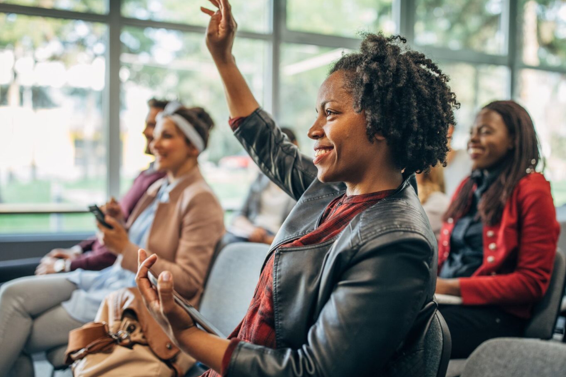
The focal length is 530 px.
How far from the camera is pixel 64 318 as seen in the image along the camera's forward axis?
2108mm

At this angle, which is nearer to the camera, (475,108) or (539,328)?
(539,328)

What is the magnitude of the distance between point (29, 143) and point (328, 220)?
436cm

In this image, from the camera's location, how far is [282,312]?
3.31 feet

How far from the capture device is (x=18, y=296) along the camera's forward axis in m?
2.09

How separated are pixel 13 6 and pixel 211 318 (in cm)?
393

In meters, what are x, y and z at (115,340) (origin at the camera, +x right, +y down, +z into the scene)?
(-0.54, 0.49, 1.69)

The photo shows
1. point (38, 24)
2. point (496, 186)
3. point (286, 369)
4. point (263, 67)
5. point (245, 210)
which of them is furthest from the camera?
point (263, 67)

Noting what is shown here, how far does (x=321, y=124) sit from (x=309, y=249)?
29 cm

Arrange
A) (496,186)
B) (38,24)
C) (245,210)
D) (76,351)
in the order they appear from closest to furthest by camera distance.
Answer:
(76,351) < (496,186) < (245,210) < (38,24)

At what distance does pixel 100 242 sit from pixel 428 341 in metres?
1.90

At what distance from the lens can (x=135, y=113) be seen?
503 centimetres

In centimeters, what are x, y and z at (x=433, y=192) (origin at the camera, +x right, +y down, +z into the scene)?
(76, 2, 265)

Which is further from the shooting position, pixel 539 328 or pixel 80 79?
pixel 80 79

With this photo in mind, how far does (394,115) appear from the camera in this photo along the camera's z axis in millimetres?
1054

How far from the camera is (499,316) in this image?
1926 mm

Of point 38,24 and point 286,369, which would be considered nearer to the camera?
point 286,369

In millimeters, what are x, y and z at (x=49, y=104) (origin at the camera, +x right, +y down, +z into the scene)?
(-2104, -758, 4816)

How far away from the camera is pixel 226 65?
1.60 metres

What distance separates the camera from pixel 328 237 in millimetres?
1068

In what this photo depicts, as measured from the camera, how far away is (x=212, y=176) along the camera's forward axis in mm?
5392

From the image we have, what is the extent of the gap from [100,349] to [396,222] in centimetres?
113

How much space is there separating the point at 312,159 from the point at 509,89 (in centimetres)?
615
